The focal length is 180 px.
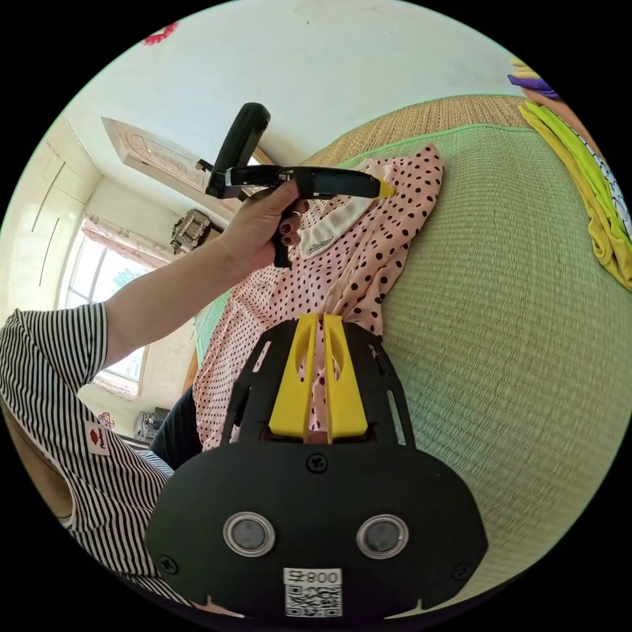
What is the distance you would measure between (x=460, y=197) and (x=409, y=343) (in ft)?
0.480

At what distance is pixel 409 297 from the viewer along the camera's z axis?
13.3cm

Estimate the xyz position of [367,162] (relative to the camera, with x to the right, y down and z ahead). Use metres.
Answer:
(0.086, -0.268, 0.238)

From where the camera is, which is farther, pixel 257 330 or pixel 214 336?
pixel 214 336

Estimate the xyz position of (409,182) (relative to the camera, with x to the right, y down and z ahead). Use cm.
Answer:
(10.4, -15.6, 15.8)

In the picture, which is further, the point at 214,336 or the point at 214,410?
the point at 214,336

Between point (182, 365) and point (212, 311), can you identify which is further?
point (182, 365)

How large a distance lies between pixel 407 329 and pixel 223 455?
13.1 cm

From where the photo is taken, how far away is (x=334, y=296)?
171 mm

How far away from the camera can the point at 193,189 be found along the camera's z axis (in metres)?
1.307

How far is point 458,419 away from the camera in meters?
0.081

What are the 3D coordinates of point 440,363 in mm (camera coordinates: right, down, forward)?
(79, 28, 101)

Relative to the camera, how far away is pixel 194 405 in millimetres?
399

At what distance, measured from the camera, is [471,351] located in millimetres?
89

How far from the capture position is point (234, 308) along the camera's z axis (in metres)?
0.434

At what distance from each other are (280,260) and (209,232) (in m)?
2.251

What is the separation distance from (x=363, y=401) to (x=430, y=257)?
0.127 metres

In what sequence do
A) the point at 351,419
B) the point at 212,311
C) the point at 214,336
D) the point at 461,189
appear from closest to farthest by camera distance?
the point at 351,419 < the point at 461,189 < the point at 214,336 < the point at 212,311

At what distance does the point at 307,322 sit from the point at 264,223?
0.124 metres

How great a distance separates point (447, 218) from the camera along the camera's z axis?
4.85 inches

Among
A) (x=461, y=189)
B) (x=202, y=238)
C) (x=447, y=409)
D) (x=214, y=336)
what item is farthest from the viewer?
(x=202, y=238)

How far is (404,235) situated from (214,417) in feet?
1.376

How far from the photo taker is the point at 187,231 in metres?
1.599
